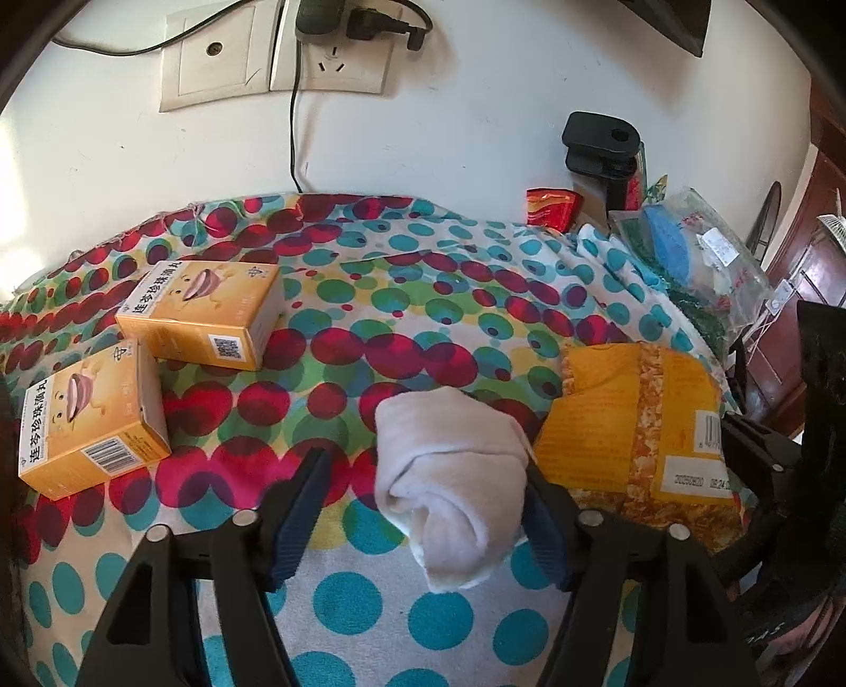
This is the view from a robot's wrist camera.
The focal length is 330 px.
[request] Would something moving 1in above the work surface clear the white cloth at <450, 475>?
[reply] nope
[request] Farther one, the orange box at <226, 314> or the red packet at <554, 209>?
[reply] the red packet
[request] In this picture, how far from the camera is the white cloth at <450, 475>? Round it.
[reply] around 4in
